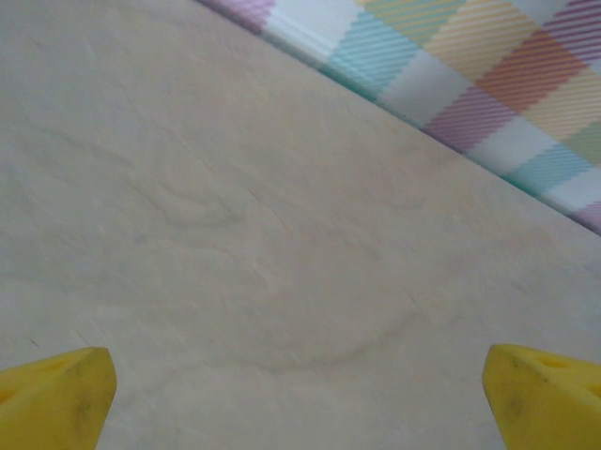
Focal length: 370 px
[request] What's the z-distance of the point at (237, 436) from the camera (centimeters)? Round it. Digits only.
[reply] 24
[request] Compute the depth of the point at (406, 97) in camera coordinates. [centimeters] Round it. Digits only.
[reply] 50
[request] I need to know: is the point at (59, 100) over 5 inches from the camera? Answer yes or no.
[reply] yes
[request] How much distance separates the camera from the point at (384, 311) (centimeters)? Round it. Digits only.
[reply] 35
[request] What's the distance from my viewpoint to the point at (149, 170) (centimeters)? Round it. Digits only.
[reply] 29
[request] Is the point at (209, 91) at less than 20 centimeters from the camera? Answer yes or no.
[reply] no
